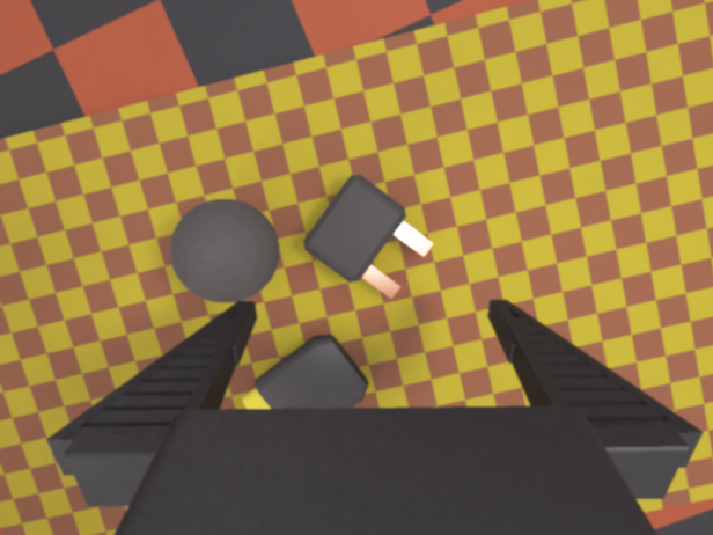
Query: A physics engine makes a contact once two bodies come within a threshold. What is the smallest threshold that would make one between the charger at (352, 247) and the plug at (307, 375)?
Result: 25mm
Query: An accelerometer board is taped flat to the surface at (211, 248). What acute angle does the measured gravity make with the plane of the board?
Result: 80 deg
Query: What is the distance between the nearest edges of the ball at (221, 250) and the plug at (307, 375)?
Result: 31mm
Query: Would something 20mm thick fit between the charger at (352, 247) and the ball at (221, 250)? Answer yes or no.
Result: No
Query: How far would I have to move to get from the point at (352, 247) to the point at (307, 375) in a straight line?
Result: 58mm
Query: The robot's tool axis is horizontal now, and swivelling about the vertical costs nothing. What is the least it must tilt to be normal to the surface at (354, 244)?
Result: 90 deg
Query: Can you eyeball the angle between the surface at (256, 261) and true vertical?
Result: 39 deg
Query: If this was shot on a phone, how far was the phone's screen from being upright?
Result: 82 deg
